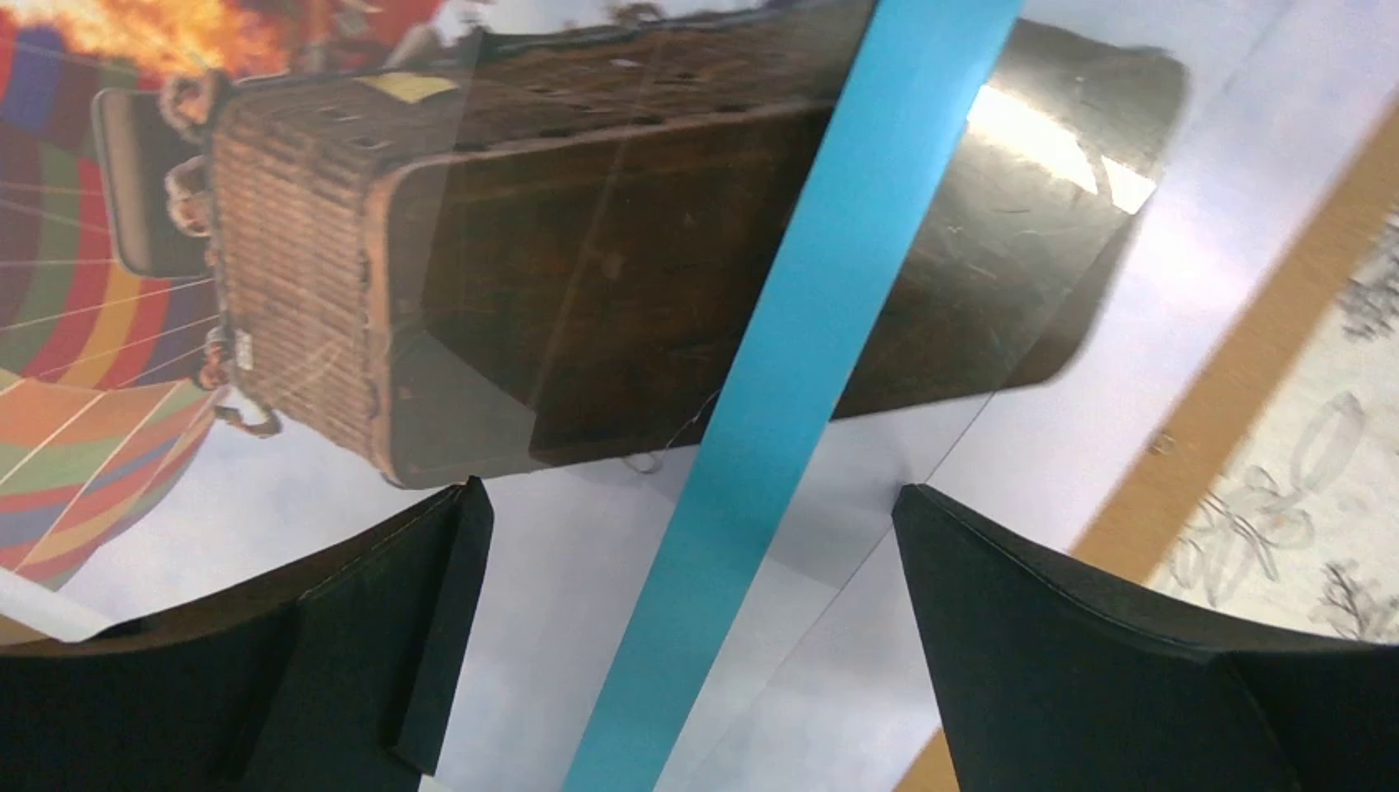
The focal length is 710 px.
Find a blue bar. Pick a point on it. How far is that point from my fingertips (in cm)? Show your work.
Where the fingertips would meet: pixel (692, 493), depth ≈ 14.9 cm
Blue bar: pixel (934, 40), depth ≈ 11.5 cm
Forward = object depth - fingertip depth = 11.5 - 14.9 = -3.4 cm
Right of the fingertips ≈ 4.0 cm
Down from the fingertips ≈ -7.8 cm
Straight-line distance = √(forward² + right² + down²) = √((-3.4)² + 4.0² + (-7.8)²) = 9.4 cm
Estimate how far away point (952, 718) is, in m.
0.116
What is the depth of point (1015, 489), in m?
0.149
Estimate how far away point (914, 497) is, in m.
0.138
